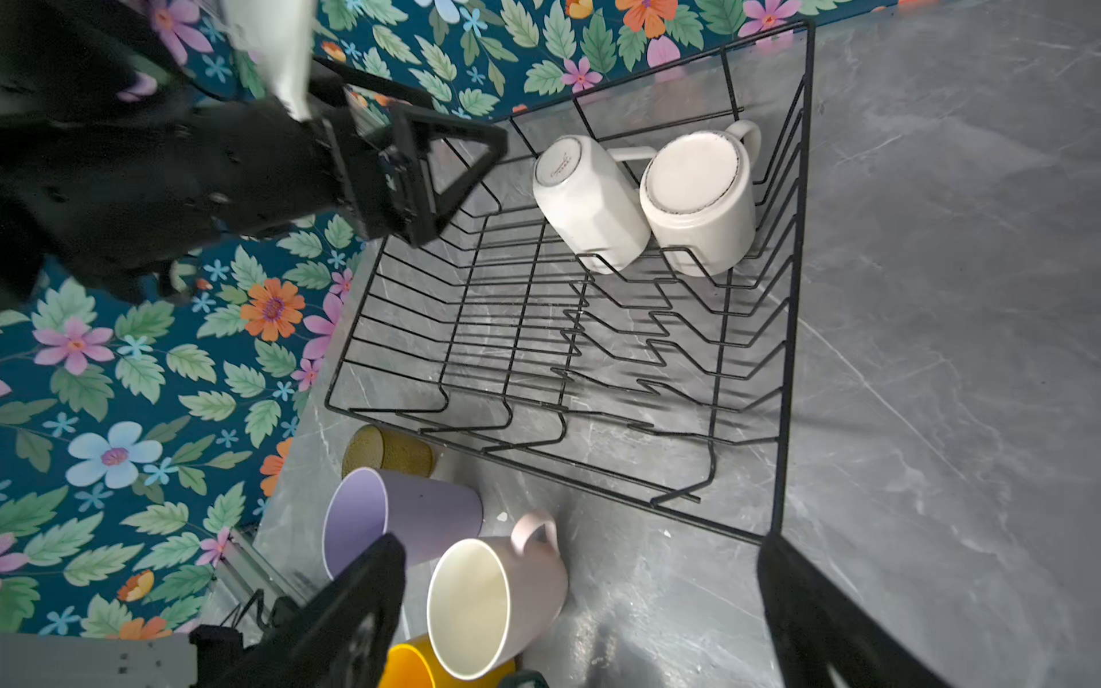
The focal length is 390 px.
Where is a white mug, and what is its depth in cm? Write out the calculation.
Pixel: (472, 598)
Edges: (428, 626), (565, 570)
Apparent size = √((565 - 428)² + (626 - 570)²) = 148 px
Real size ≈ 11.5 cm
Distance from the camera = focal length · real size / apparent size = 390 · 11.5 / 148 = 30.3 cm
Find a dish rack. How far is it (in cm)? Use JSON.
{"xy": [613, 383], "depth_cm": 38.9}
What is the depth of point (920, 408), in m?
0.268
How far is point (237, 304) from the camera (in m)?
0.641
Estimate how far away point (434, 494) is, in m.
0.374
